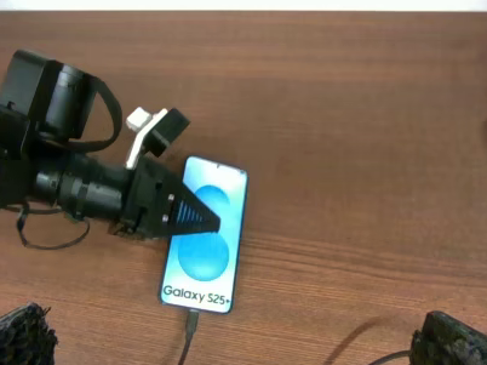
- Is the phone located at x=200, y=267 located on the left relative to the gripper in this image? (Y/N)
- Y.
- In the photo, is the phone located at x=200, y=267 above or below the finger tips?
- Above.
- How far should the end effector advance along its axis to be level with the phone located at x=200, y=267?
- Approx. 25.7 cm.
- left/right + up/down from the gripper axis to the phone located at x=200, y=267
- Left: 3.8 cm, down: 17.3 cm.
